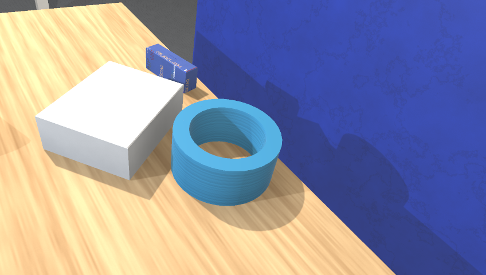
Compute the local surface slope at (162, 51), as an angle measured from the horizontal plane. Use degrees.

0

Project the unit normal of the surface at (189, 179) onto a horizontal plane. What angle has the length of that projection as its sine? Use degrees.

90

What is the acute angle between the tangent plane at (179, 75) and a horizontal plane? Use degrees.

90

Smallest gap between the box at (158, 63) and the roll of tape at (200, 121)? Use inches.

3.1

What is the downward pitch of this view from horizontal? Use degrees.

40

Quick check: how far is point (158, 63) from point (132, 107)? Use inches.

5.2

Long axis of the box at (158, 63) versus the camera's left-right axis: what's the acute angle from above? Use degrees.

39

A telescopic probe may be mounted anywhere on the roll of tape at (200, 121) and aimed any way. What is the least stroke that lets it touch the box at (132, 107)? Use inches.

0.8

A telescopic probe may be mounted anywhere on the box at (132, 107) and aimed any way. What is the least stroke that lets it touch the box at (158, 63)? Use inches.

1.6

